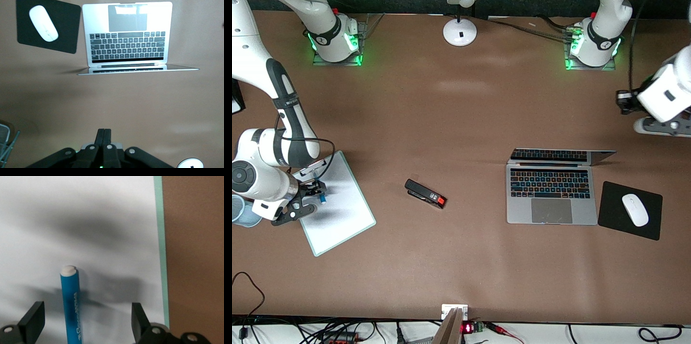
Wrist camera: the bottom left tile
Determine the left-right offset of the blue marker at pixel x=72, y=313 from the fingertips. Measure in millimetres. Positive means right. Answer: -18
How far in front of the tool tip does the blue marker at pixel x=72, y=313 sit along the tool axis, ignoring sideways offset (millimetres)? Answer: 13
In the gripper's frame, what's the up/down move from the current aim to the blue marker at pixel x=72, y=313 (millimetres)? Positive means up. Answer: -11
